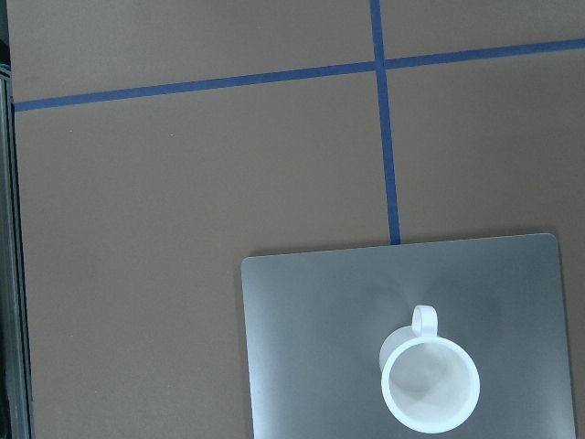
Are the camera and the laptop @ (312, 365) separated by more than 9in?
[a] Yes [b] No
[a] Yes
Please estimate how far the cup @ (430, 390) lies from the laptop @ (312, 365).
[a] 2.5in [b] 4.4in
[b] 4.4in
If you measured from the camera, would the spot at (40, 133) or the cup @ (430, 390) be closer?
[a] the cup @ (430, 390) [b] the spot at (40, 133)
[a] the cup @ (430, 390)
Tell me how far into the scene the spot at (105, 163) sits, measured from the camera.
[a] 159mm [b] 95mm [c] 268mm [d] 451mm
[d] 451mm
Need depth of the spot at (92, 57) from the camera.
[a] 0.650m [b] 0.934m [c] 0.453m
[c] 0.453m
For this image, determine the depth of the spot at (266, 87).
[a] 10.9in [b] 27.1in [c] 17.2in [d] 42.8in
[c] 17.2in
